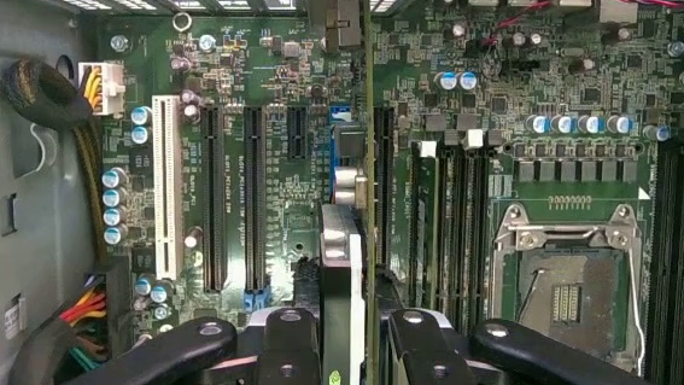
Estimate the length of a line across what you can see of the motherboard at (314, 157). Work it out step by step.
Actual span ≈ 27.5 cm
Edge pixels: (104, 142), (655, 182)
Span in the image = √((655 − 104)² + (182 − 142)²) = 552 px
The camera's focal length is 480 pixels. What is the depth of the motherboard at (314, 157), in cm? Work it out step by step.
Distance = focal length × actual span ÷ span in the image = 480 × 27.5 ÷ 552 = 23.9 cm
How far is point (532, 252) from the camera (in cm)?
23.6
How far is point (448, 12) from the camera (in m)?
0.227
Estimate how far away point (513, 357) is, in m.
0.093
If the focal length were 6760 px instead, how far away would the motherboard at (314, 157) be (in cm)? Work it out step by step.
Distance = focal length × actual span ÷ span in the image = 6760 × 27.5 ÷ 552 = 336.8 cm
